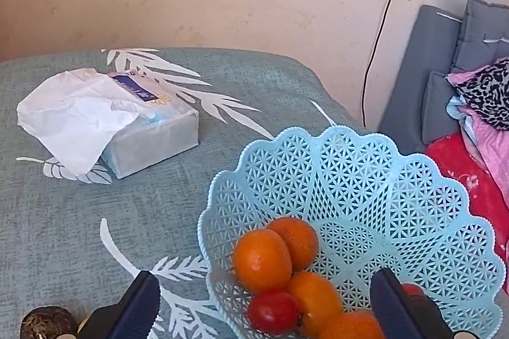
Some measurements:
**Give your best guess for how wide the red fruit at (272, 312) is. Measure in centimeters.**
2.8

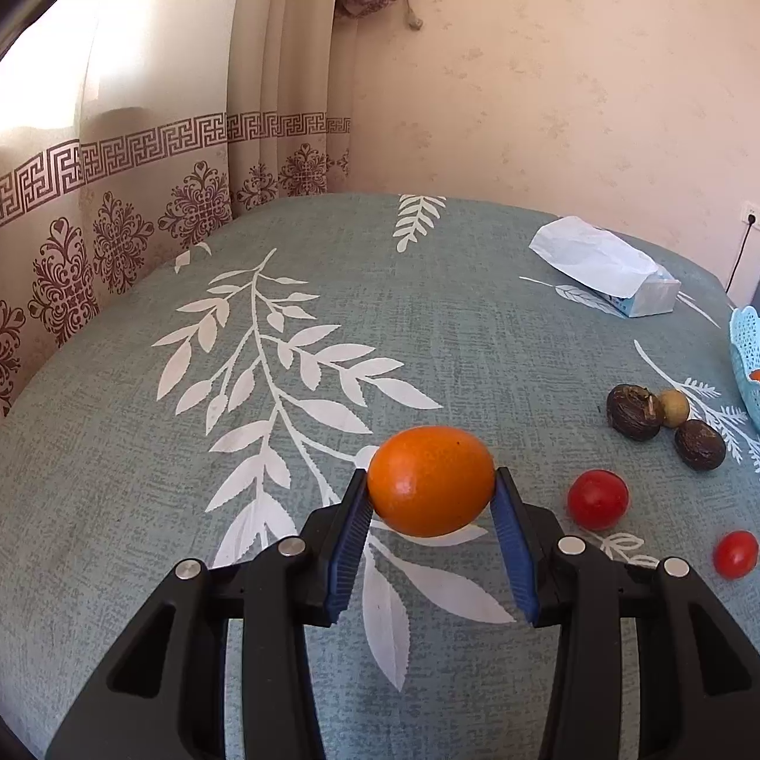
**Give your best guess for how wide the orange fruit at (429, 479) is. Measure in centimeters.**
3.8

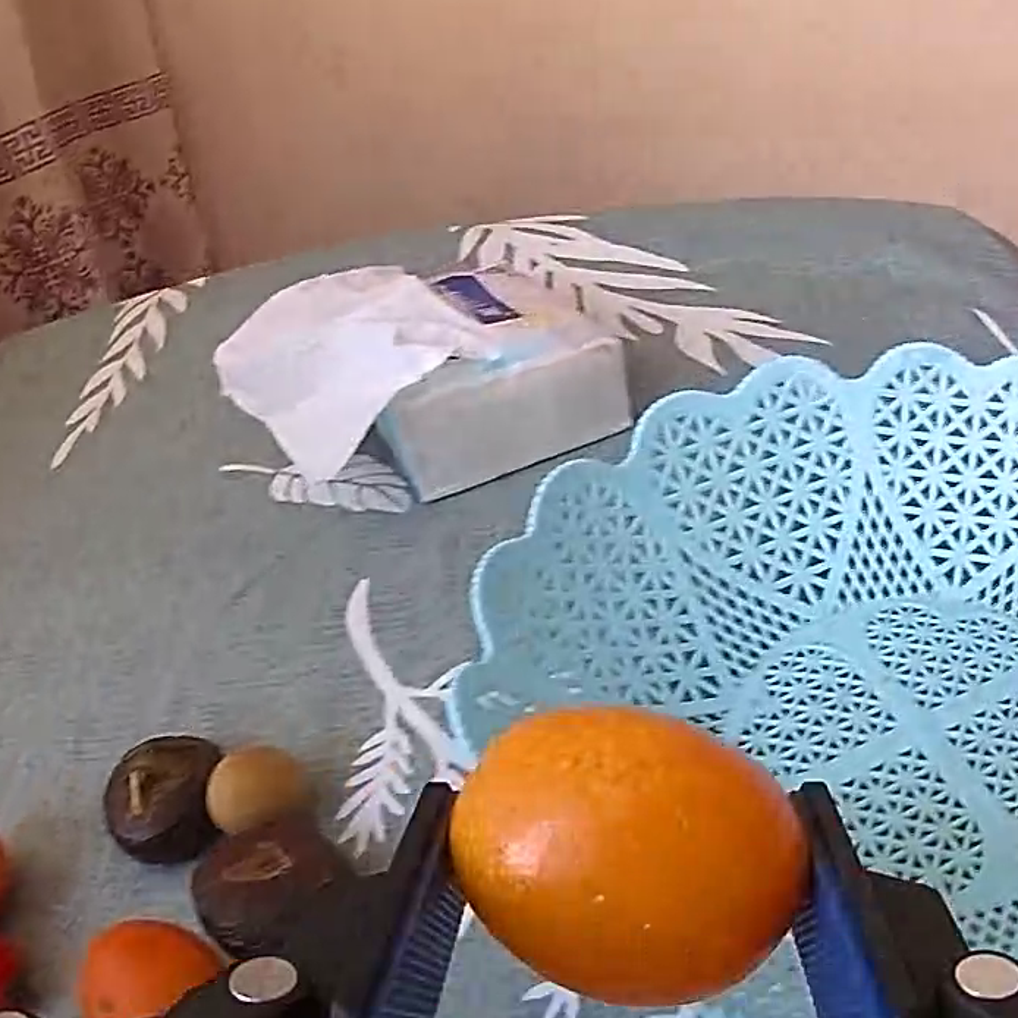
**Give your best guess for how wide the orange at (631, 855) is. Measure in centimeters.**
4.3

